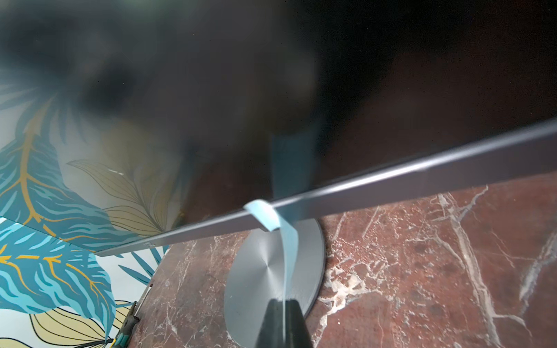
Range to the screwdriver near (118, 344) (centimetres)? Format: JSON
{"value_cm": 54.8}
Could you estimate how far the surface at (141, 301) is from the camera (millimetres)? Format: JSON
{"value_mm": 653}
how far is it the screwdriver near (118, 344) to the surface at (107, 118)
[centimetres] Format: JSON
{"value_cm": 68.1}
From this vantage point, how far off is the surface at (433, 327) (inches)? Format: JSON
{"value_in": 7.4}
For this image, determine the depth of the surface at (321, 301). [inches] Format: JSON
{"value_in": 10.6}
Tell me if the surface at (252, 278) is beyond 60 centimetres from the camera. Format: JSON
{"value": false}
